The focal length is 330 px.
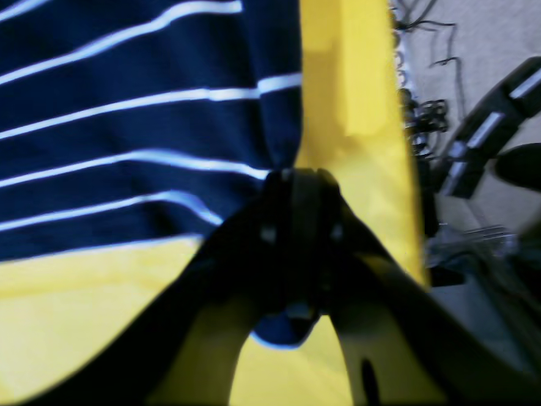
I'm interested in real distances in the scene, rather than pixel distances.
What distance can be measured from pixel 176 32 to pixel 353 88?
8.1 cm

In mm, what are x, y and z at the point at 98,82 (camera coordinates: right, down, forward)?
(-80, -56, 161)

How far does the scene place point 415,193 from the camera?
0.169 metres

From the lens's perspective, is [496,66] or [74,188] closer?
[74,188]

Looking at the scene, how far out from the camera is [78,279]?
0.723ft

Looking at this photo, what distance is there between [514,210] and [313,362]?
39.32 inches

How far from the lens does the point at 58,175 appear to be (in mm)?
183

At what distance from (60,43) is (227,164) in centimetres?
9.2

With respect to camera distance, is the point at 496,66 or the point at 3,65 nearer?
the point at 3,65

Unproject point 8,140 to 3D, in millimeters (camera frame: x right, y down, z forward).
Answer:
(-134, -32, 180)

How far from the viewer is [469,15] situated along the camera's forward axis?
0.770m

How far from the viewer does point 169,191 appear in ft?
0.569

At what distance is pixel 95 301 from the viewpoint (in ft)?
0.743

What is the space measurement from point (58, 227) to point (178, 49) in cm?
12.3

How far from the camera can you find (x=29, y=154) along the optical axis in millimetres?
181

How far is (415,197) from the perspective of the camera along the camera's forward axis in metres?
0.170

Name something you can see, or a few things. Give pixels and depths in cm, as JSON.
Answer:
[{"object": "T-shirt", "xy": [49, 132], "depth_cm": 17.5}]
